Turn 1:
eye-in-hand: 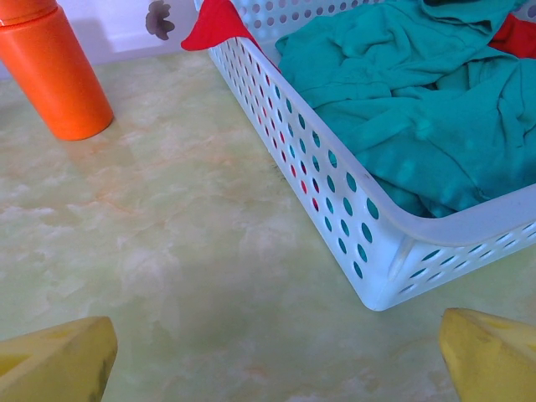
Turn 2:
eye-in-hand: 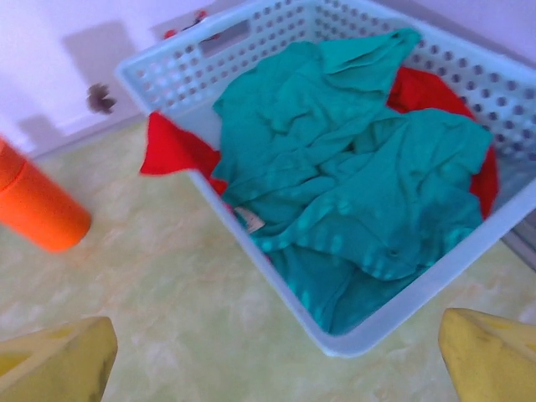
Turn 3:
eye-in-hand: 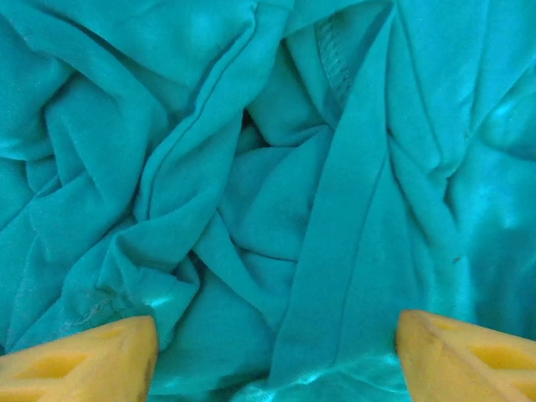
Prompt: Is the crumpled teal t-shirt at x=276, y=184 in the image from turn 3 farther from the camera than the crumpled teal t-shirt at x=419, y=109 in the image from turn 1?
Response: no

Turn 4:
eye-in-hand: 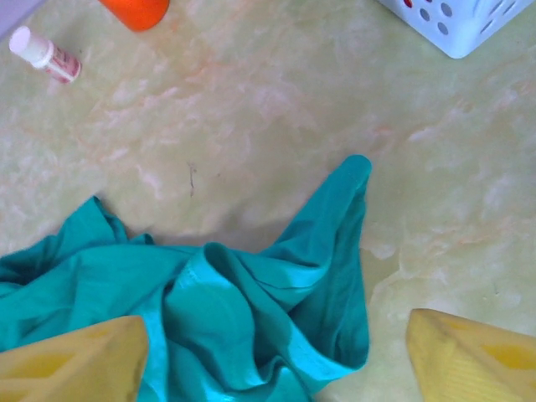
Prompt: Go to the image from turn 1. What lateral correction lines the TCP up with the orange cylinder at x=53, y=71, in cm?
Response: left 15.4 centimetres

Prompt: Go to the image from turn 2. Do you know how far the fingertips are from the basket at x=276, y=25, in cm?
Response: 38.9 centimetres

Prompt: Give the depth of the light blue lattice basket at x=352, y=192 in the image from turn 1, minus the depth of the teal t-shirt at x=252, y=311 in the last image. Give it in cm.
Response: -5.9 centimetres

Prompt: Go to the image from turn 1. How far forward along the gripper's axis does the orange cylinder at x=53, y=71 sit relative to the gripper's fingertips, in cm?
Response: 17.5 centimetres

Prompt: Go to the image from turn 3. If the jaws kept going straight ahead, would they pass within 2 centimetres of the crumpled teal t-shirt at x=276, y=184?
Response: no

